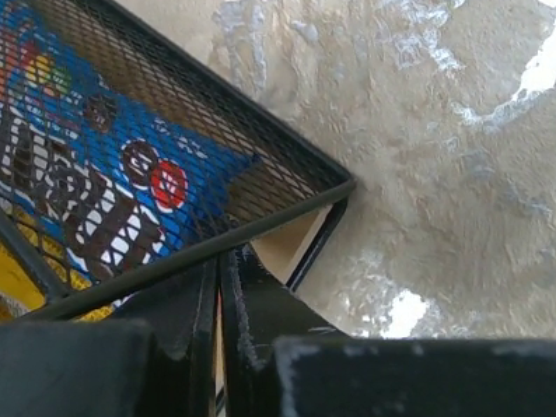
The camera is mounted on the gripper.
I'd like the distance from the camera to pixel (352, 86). The estimated depth of pixel (352, 86) from the camera is 0.147 m.
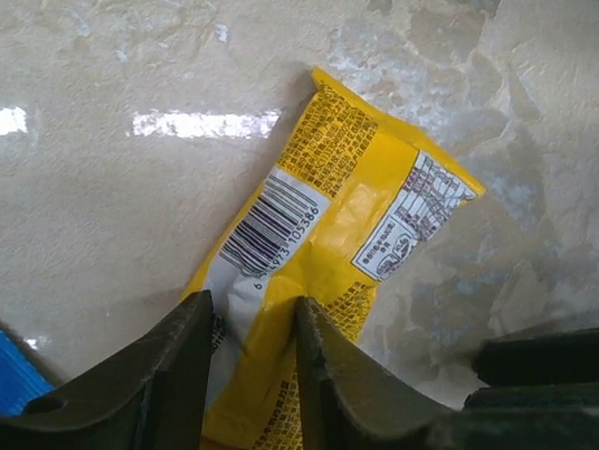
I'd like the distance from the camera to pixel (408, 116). The estimated depth of pixel (408, 116) from the camera is 0.174 m.
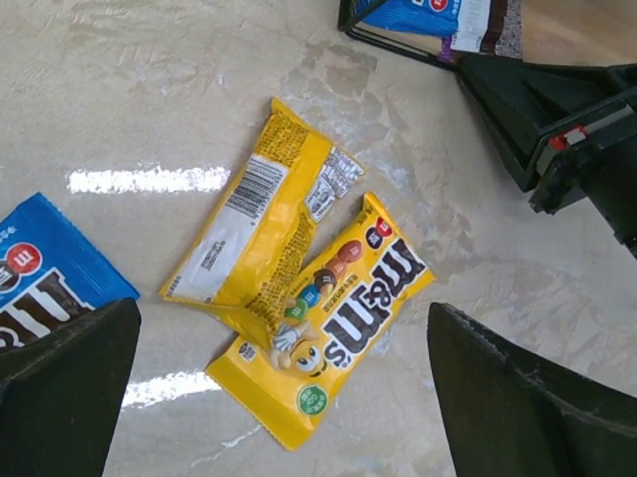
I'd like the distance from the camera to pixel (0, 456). The estimated depth of pixel (0, 456) from the camera is 0.080 m.
